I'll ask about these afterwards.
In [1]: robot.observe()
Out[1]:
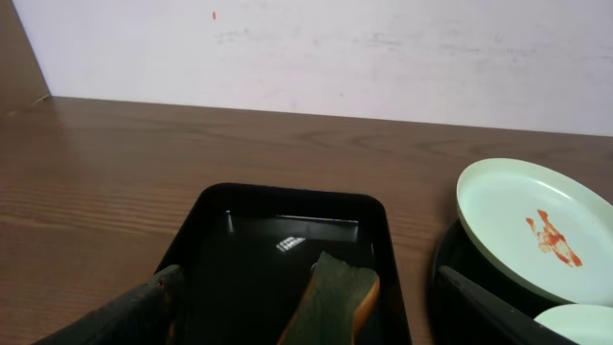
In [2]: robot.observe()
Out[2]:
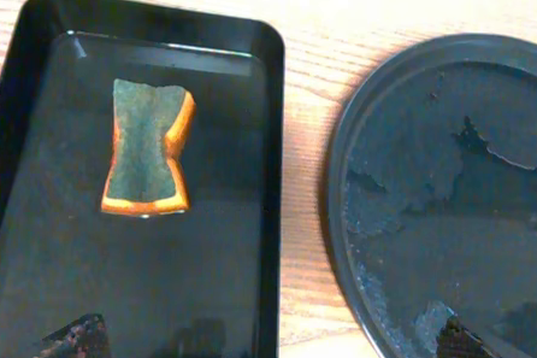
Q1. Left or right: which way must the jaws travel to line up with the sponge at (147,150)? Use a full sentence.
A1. In this image, the sponge at (147,150) sits on the gripper's left.

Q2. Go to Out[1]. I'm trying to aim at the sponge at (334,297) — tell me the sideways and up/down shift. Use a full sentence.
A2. Lining the jaws up with the sponge at (334,297) requires a translation of 2cm to the right and 12cm down.

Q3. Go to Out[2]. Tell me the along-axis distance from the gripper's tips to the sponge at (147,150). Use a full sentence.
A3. Moving straight along its axis, the tool tip reaches the level of the sponge at (147,150) after 18cm.

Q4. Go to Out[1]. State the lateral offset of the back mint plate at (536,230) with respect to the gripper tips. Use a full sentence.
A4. To be in line with the back mint plate at (536,230), the fingertips should slide 24cm to the right.

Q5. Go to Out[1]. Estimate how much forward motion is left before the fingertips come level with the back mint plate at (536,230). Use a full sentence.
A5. The approach-axis offset between the TCP and the back mint plate at (536,230) is 20cm.

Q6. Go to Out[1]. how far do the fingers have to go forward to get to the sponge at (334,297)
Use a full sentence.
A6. The forward distance from the fingertips along the approach axis to the sponge at (334,297) is 11cm.

